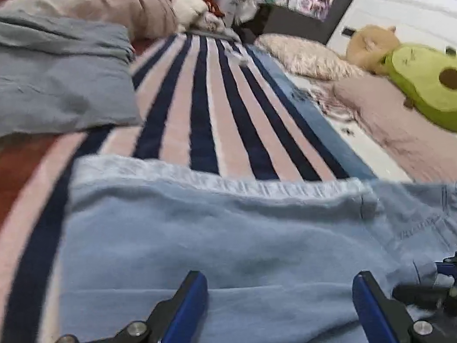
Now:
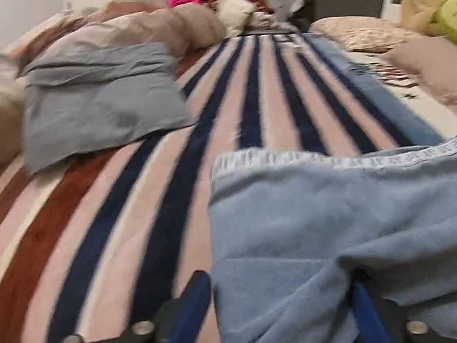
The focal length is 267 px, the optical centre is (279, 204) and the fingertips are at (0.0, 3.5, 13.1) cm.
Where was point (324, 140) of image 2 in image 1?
[275, 168]
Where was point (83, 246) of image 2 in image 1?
[27, 252]
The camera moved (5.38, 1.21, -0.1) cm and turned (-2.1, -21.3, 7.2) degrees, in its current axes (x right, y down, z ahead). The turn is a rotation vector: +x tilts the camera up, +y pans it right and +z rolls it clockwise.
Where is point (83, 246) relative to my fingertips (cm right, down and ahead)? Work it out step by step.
Same point in image 1: (27, 252)
Lens distortion: too large to triangulate
Depth by eye ≈ 19.0 cm
Right of the camera ≈ -17.6 cm
Down from the camera ≈ 3.7 cm
Offset = (right, down, depth) − fingertips = (-17.6, 3.7, 19.0) − (0.0, 3.5, 13.1) = (-17.6, 0.2, 5.9) cm
Between the fingers? no
